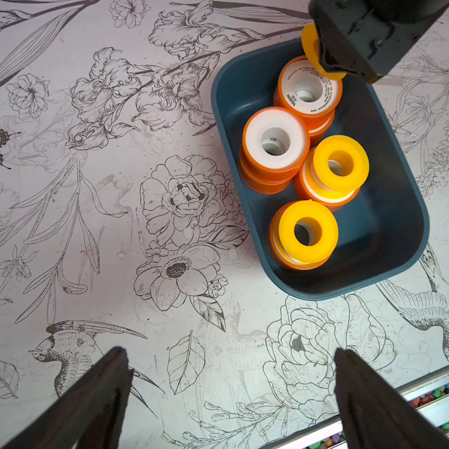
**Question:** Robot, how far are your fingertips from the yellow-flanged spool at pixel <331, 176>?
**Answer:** Around 21.3 cm to the yellow-flanged spool at pixel <331, 176>.

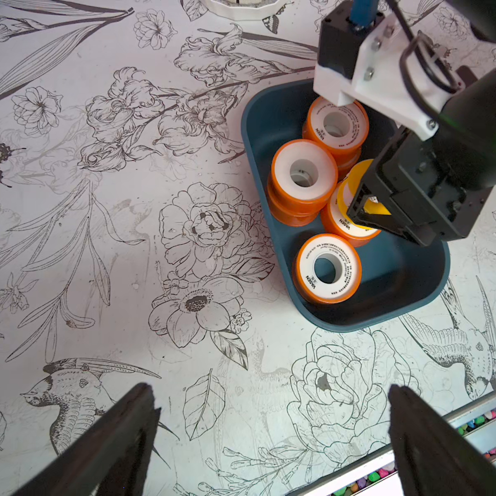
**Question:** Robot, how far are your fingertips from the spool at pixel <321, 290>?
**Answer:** Around 19.7 cm to the spool at pixel <321, 290>.

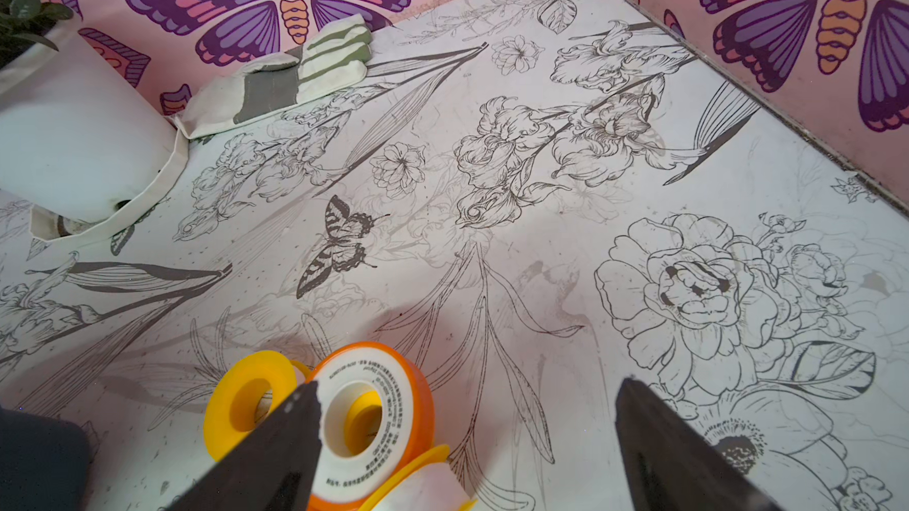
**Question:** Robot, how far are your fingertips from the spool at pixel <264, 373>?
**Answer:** Around 18.6 cm to the spool at pixel <264, 373>.

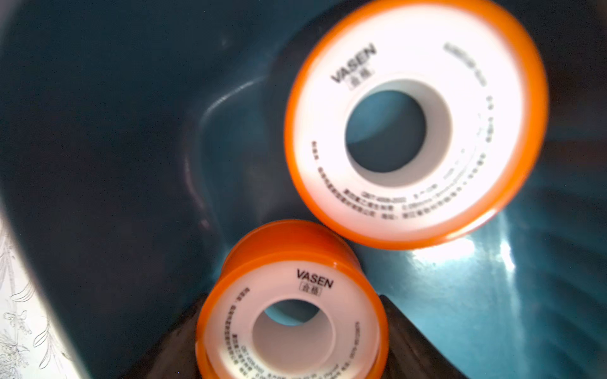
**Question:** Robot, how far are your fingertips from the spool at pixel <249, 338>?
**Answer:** Around 2.8 cm to the spool at pixel <249, 338>.

